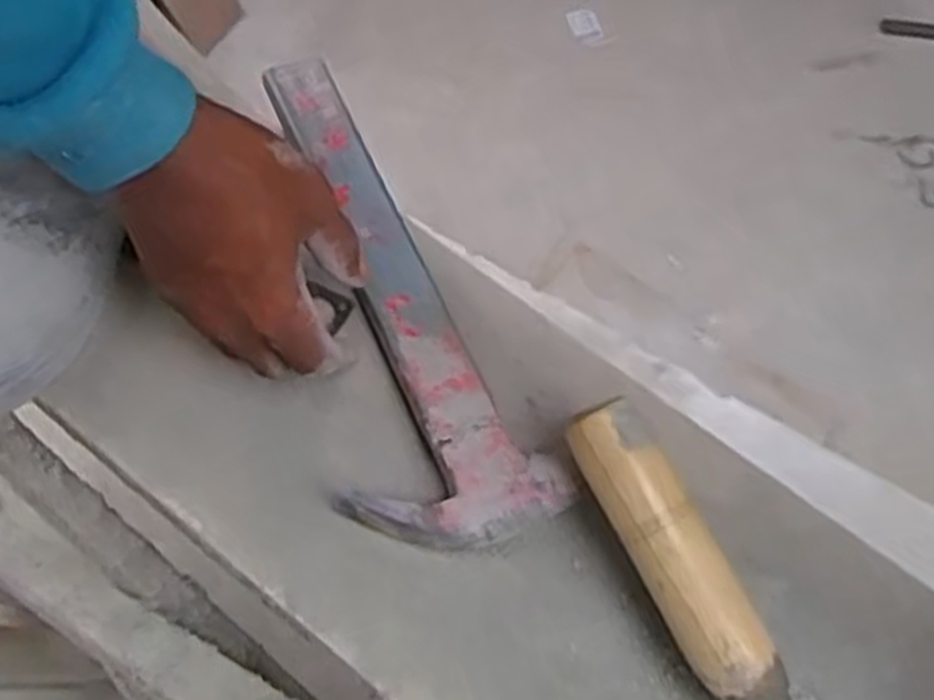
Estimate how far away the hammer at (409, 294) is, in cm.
49.5
